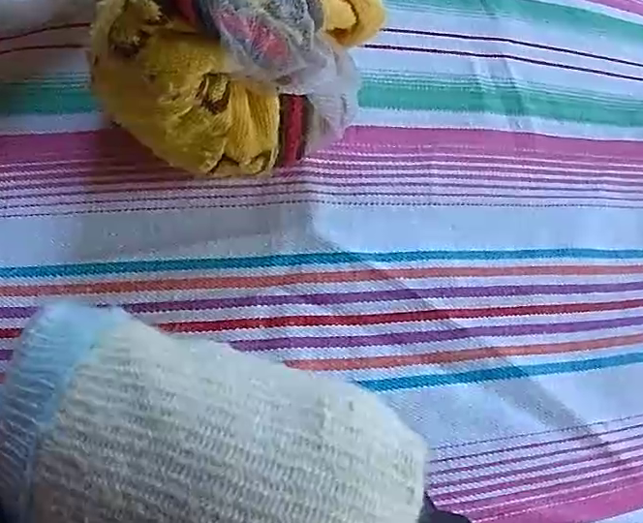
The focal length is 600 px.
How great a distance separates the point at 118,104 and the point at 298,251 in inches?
2.13

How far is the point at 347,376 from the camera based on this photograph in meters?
0.131

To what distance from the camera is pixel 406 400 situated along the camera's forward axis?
13.2cm

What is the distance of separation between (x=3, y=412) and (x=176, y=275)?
2.25 inches

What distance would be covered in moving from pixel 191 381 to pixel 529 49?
16.7 cm

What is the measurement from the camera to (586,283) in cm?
15.6

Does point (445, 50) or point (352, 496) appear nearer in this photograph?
point (352, 496)

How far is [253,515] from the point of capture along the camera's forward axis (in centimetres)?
7.7

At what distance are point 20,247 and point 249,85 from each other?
6.5cm

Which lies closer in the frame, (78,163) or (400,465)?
(400,465)

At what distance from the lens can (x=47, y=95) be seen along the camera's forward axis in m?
0.145

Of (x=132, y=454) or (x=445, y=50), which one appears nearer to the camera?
(x=132, y=454)

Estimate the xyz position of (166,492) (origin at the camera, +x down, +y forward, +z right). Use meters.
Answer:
(0.032, 0.076, -0.021)

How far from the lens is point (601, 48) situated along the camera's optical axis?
7.93 inches

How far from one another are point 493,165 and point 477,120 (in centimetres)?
1.5

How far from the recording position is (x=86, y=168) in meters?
0.139

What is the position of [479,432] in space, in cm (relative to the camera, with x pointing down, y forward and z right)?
(3.9, 13.2, 3.8)

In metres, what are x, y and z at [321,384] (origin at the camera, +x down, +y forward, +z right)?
(0.019, 0.090, 0.000)

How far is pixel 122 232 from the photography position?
0.440ft

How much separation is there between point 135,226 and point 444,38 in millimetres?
118

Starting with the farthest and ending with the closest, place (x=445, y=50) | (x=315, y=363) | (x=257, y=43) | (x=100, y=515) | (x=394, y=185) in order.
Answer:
1. (x=445, y=50)
2. (x=394, y=185)
3. (x=315, y=363)
4. (x=257, y=43)
5. (x=100, y=515)

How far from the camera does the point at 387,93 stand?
6.60 inches

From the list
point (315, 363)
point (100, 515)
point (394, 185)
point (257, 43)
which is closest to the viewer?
point (100, 515)
